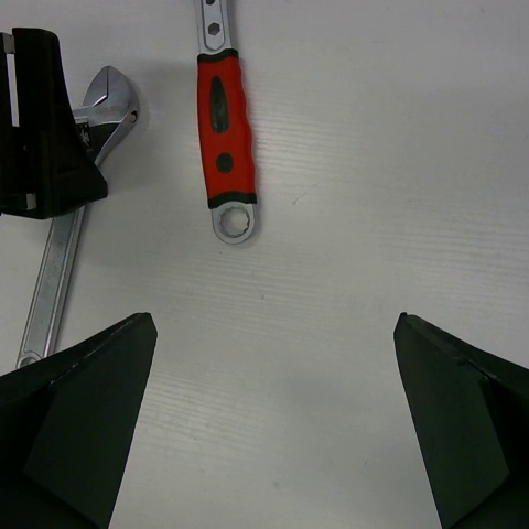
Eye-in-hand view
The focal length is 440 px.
Asked which side of the silver wrench @ (107, 116) the red-handled wrench @ (223, 120) is on, which answer would be a lie, right or left?
Left

Would the right arm have the shorter reach to the silver wrench @ (107, 116), if arms stood at the photo's left and right edges?
No

